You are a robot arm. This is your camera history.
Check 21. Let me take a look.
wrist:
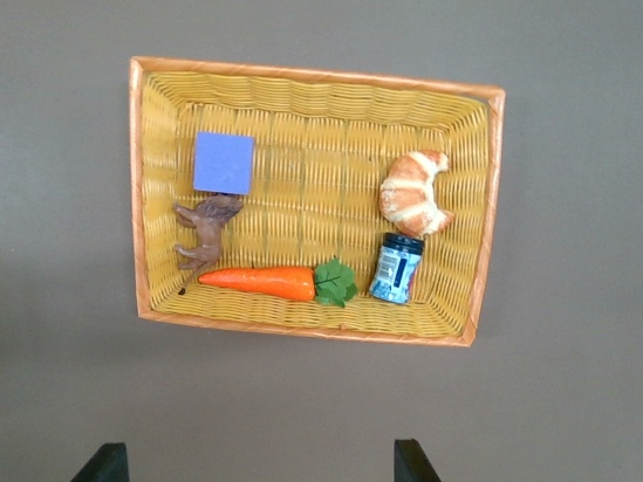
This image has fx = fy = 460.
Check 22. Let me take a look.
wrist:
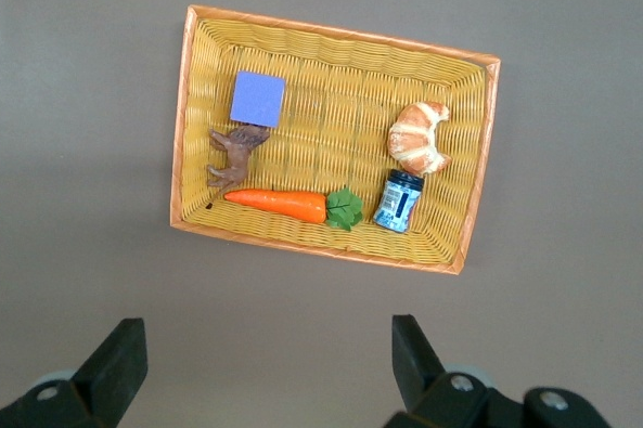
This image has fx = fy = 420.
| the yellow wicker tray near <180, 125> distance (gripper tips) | 0.405 meters |
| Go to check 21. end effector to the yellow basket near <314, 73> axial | 0.325 meters |
